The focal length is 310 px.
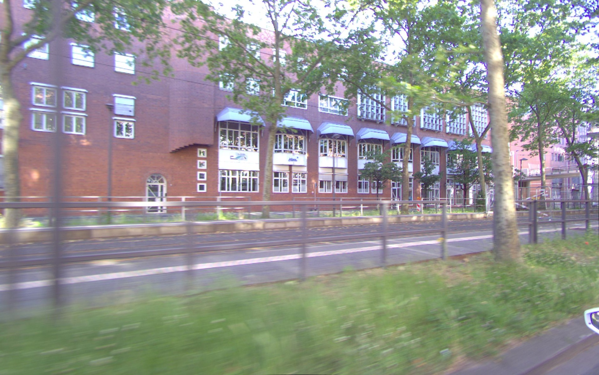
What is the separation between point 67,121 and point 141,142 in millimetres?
8920

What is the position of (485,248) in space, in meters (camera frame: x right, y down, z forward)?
(3.46, 1.06, 5.80)

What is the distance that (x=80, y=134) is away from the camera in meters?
23.3

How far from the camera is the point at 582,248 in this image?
6174 millimetres

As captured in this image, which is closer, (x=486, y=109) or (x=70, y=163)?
(x=486, y=109)

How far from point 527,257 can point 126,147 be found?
2691 cm

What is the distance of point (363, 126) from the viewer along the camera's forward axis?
119ft

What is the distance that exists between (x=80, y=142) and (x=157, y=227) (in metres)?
17.8

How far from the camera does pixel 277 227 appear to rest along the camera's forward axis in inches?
500

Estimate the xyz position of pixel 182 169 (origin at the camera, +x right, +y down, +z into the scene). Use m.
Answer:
(-10.53, -1.67, 26.98)

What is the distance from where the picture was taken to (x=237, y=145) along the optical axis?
2943 cm

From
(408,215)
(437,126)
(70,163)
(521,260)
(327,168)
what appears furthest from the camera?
(437,126)

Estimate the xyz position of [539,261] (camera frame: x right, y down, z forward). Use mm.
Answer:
(4398, 1275, 5691)

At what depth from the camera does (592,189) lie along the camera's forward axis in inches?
1504

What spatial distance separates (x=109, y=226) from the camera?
10135mm

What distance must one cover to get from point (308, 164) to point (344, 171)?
4924 mm

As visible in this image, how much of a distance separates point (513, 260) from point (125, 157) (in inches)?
1052

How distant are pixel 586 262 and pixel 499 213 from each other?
1.78 m

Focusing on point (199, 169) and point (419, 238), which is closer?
point (419, 238)

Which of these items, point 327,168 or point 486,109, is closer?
point 486,109

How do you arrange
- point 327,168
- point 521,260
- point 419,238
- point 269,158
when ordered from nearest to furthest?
point 521,260 → point 419,238 → point 269,158 → point 327,168

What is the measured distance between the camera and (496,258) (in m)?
5.62

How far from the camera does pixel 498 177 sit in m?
5.72
